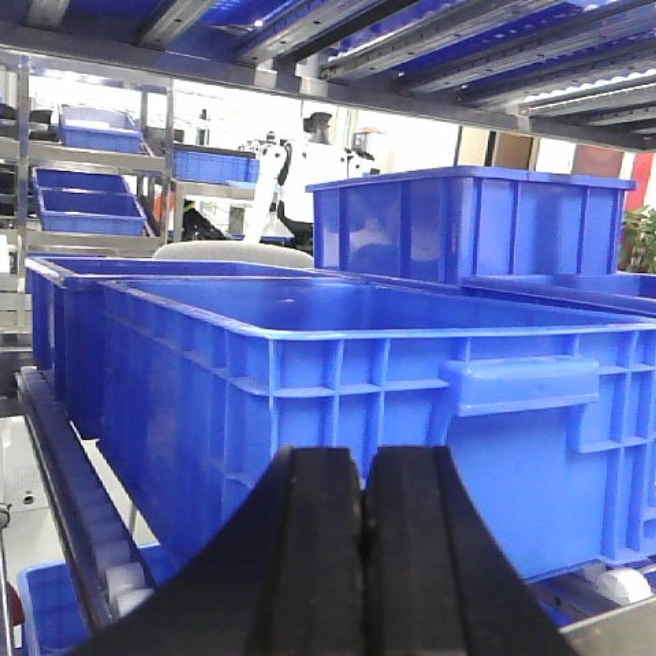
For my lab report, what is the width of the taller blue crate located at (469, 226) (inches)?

5.7 in.

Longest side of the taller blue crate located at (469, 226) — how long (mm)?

541 mm.

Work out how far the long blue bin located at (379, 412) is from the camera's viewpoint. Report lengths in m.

0.341 m.

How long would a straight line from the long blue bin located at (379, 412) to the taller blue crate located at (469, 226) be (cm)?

60.0 cm.

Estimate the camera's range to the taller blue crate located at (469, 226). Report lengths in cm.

90.2 cm.

